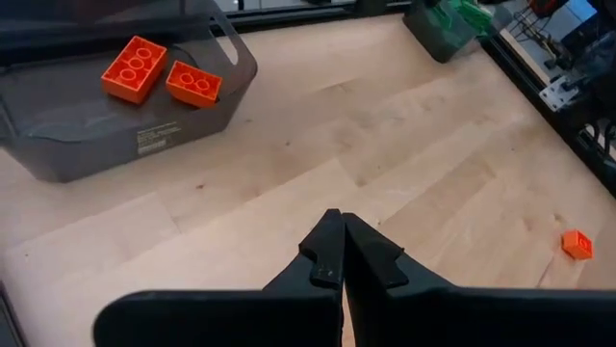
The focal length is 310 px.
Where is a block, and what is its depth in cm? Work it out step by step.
Pixel: (133, 71)
Endpoints: (117, 96), (151, 42)
Size in the image = √((151 - 117)² + (96 - 42)²) = 64 px
Actual size ≈ 6.5 cm
Depth = focal length · actual size / size in the image = 310 · 6.5 / 64 = 31.5 cm
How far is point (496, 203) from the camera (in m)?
0.464
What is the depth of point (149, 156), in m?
0.293
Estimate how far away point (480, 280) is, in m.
0.385
